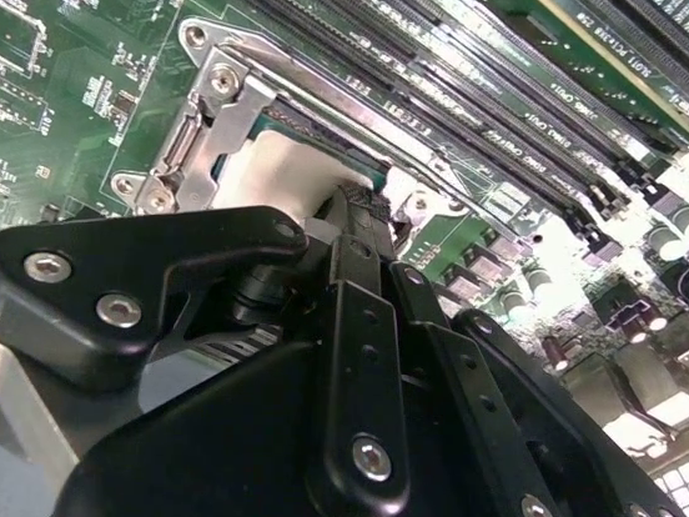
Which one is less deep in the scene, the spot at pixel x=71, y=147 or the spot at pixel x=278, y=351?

the spot at pixel x=278, y=351

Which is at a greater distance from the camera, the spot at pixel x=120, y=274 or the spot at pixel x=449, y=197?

the spot at pixel x=449, y=197

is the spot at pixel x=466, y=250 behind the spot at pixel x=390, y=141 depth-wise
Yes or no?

yes

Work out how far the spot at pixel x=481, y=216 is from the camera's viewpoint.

approximately 6.5 in

